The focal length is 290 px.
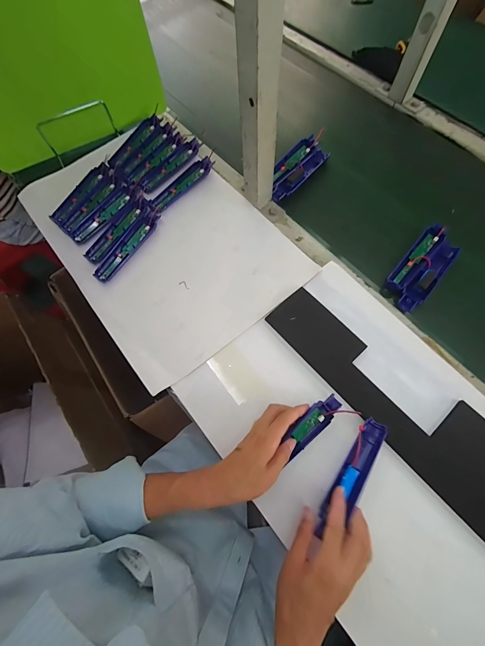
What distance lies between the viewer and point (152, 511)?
1.132 feet

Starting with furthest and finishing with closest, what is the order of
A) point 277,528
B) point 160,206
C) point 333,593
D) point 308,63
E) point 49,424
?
point 49,424
point 308,63
point 160,206
point 277,528
point 333,593

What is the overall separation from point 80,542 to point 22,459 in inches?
27.27

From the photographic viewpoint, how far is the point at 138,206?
0.58 metres

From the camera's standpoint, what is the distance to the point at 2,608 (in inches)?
7.43

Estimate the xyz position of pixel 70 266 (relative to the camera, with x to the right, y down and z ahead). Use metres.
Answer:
(-0.318, -0.105, 0.528)

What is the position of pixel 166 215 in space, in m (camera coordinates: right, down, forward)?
(-0.154, -0.216, 0.575)

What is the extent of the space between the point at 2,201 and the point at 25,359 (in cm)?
56.6

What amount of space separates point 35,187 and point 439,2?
0.87 metres

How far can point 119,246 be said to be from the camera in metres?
0.55

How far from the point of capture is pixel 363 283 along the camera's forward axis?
523mm

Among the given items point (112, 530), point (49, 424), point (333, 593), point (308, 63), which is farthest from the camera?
point (49, 424)

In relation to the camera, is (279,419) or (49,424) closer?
(279,419)

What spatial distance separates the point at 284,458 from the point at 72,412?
2.034 feet

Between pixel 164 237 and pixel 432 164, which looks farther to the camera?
pixel 432 164

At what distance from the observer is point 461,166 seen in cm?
60.3

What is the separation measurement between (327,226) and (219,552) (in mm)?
650

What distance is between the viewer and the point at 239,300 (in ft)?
1.67

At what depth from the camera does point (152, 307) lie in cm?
50.6

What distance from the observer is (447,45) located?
75.1 cm

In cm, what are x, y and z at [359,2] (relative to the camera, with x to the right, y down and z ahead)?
(35.5, -97.1, 86.3)

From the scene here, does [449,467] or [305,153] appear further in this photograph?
[305,153]

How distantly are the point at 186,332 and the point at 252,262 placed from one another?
18.0 centimetres
